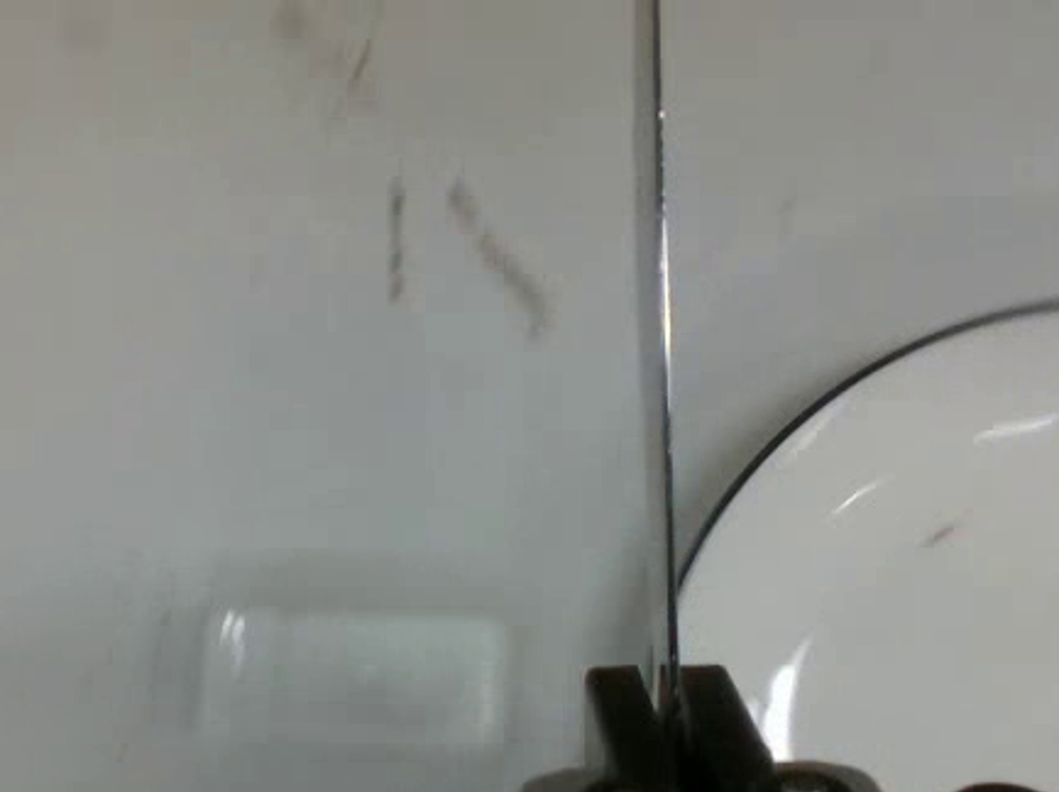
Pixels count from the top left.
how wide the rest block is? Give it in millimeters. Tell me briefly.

Close to 32 mm.

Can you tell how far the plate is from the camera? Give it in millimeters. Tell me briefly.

Somewhere near 330 mm.

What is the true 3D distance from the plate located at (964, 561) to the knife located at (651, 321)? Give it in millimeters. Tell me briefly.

About 92 mm.

